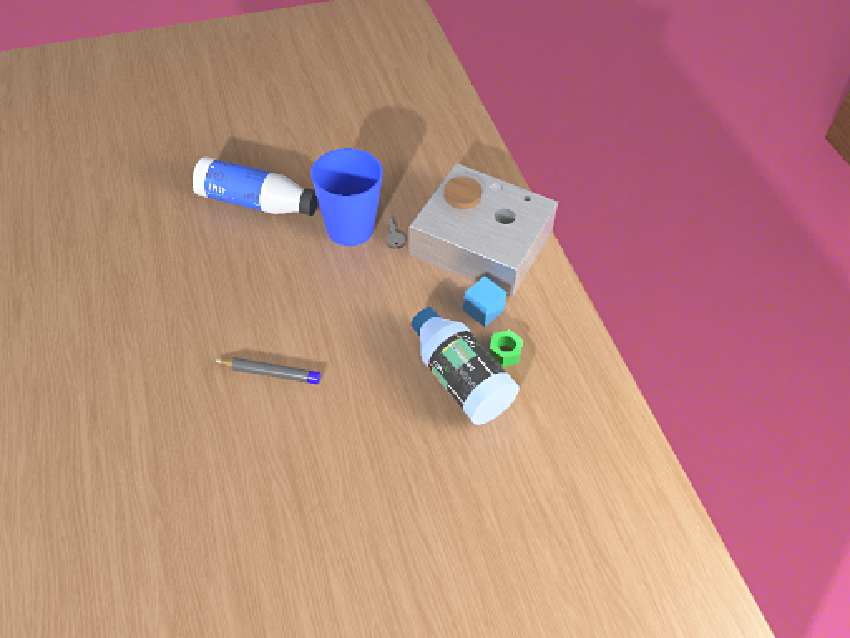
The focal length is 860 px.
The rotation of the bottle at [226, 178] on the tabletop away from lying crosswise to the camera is 17°.
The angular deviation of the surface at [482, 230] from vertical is 90°.
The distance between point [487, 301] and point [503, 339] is 4.4 cm.
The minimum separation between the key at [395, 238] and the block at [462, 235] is 1.2 cm.
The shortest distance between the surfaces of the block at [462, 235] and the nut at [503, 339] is 5.7 cm.
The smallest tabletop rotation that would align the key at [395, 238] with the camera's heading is 14°.
